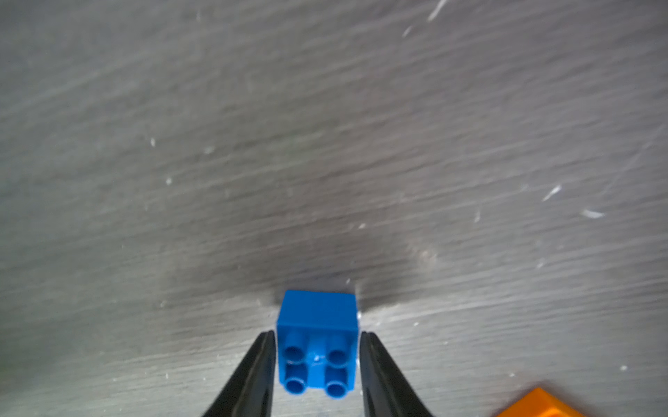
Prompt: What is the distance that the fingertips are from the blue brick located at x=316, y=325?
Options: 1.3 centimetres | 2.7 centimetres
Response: 1.3 centimetres

